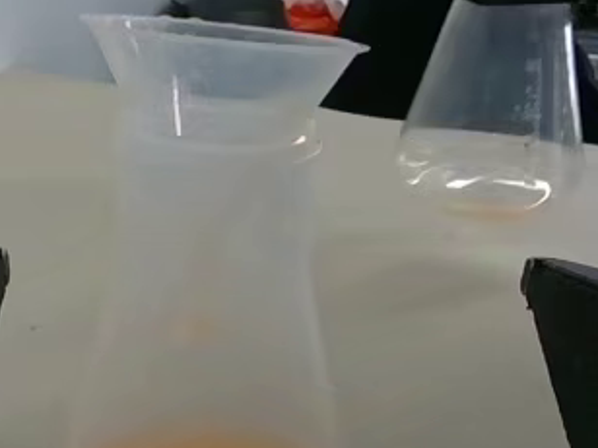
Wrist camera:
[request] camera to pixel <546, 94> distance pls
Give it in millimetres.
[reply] 368
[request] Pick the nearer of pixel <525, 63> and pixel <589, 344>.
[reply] pixel <589, 344>
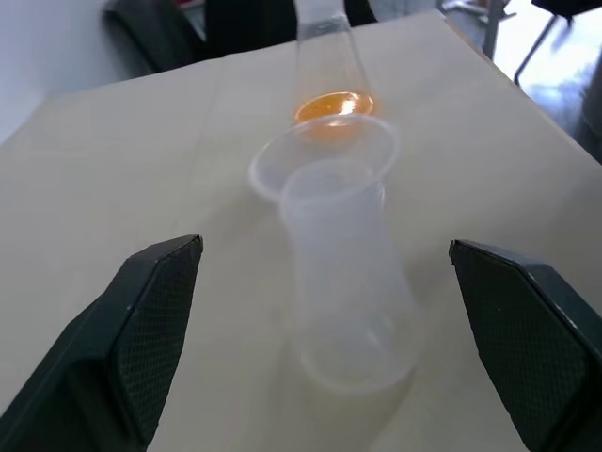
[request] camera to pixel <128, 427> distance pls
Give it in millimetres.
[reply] 63
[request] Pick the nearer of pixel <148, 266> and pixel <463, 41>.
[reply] pixel <148, 266>
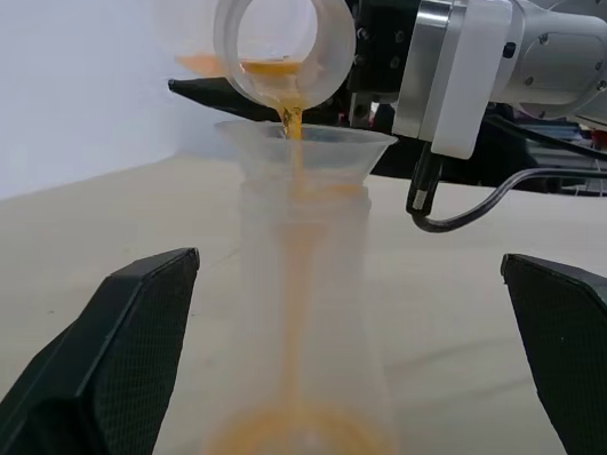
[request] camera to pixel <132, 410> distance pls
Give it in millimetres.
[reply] 67
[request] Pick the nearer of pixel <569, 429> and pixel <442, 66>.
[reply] pixel <569, 429>
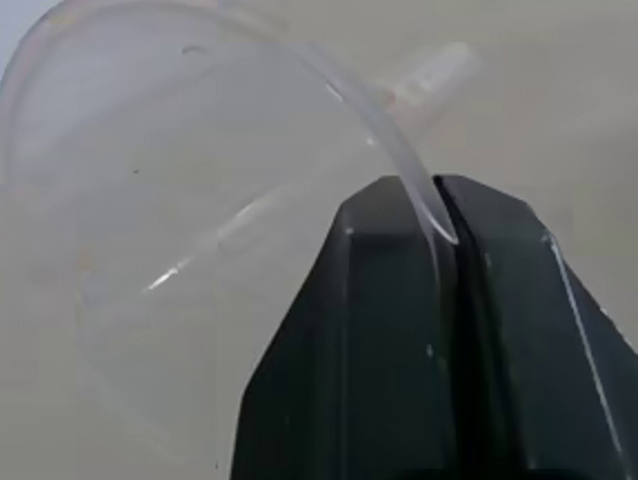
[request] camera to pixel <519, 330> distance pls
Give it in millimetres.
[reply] 67
